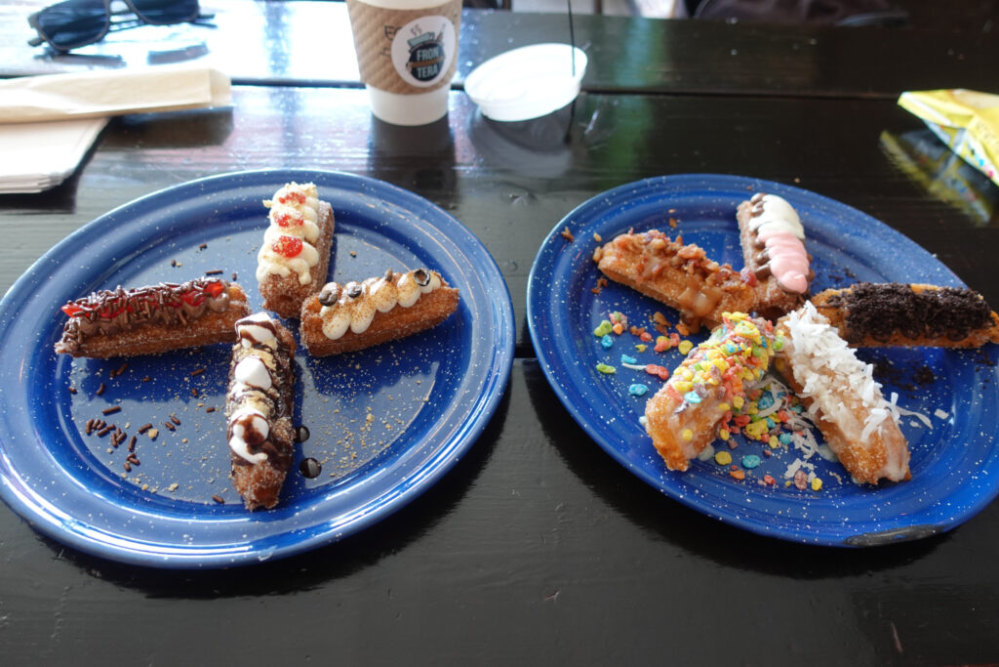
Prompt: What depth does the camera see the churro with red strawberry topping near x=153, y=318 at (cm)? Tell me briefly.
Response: The camera is separated from the churro with red strawberry topping near x=153, y=318 by 38.9 cm.

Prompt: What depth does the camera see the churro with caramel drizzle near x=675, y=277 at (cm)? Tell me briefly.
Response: The camera is separated from the churro with caramel drizzle near x=675, y=277 by 44.0 cm.

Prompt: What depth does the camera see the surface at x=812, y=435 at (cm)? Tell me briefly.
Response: The camera is separated from the surface at x=812, y=435 by 38.6 cm.

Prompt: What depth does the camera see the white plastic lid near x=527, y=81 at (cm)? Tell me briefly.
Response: The camera is separated from the white plastic lid near x=527, y=81 by 59.1 cm.

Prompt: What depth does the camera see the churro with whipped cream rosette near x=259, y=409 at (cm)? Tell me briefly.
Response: The camera is separated from the churro with whipped cream rosette near x=259, y=409 by 34.9 cm.

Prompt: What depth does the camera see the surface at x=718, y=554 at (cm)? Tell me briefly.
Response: The camera is separated from the surface at x=718, y=554 by 34.0 cm.

